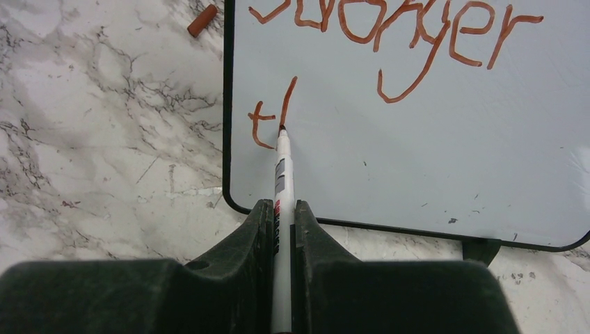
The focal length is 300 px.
Query: camera to the surface at 190,184 distance pls
Result: 267 millimeters
Query: From where this photo was taken, how far away is the surface at 469,110?
Result: 187 millimeters
Query: Estimate the camera's range to the surface at 501,248.
Result: 278 millimeters
Query: the depth at the surface at 126,107?
Result: 283 millimeters
Query: what depth is the surface at 227,19 at
Result: 162 millimeters
Query: Depth check: which is nearer the camera, the surface at 60,306 or the surface at 264,211?
Result: The surface at 60,306
Query: Find the real distance, not the image one, between the surface at 190,184 and the surface at 126,107.
Result: 100 millimeters
